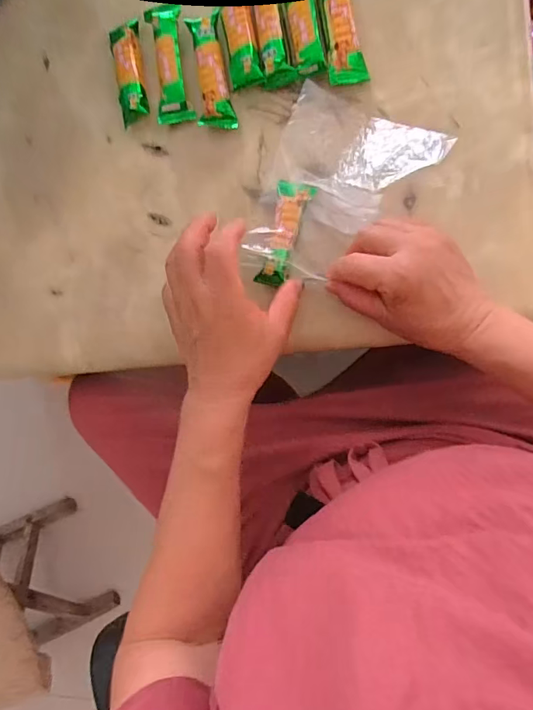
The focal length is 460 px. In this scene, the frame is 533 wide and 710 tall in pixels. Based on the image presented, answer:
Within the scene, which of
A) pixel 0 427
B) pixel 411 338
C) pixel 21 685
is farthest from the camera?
pixel 0 427

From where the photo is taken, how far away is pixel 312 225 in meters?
0.377

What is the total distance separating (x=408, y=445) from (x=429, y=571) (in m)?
0.172

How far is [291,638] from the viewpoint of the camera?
221 mm

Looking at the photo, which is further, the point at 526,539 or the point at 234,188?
the point at 234,188

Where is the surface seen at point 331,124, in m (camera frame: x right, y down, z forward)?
(0.053, -0.189, 0.373)

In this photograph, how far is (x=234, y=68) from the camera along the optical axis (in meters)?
0.372

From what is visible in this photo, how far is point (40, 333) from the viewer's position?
1.397 feet

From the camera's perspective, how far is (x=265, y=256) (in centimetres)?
36.6

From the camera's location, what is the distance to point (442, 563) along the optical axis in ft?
0.760

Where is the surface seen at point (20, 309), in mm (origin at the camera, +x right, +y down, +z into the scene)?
(-229, -42, 425)

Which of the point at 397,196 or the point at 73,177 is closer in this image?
the point at 397,196

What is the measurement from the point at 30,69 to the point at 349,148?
0.298m

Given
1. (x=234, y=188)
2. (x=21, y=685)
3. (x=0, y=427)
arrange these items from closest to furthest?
(x=234, y=188), (x=21, y=685), (x=0, y=427)

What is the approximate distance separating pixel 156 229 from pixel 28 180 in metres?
0.130

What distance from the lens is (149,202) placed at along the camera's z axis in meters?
0.403

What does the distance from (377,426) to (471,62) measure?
312 mm

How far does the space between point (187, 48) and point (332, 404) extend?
0.346m

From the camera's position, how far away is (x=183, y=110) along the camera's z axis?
384 mm

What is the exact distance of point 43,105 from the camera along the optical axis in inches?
16.12

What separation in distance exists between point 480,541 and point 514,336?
14.7 cm

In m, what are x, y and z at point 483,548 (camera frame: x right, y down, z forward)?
(0.110, 0.098, 0.231)

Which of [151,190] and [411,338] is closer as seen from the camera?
[411,338]
